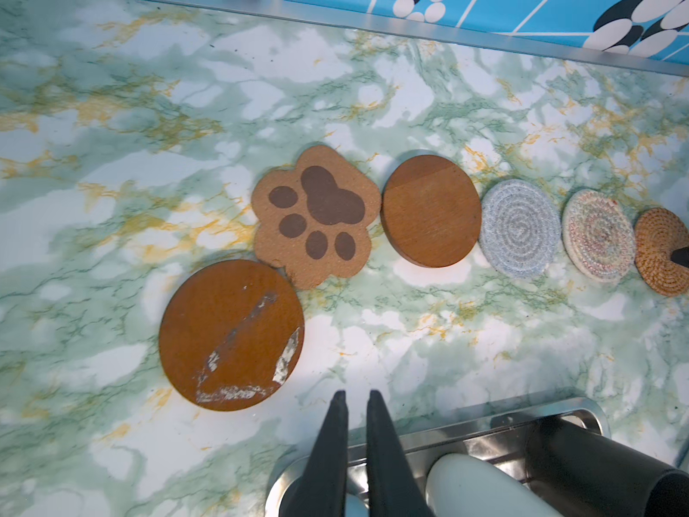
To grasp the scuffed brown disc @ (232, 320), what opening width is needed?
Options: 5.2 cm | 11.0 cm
11.0 cm
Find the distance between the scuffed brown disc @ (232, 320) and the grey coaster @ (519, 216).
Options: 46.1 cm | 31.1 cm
31.1 cm
